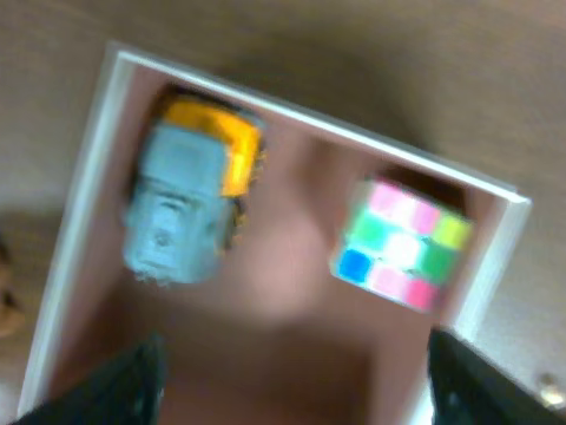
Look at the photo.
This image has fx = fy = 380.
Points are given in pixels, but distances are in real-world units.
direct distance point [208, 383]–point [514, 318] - 22.7 centimeters
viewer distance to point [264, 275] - 27.2 centimeters
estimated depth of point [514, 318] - 27.1 centimeters
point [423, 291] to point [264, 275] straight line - 11.0 centimeters
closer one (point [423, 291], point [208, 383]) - Point [423, 291]
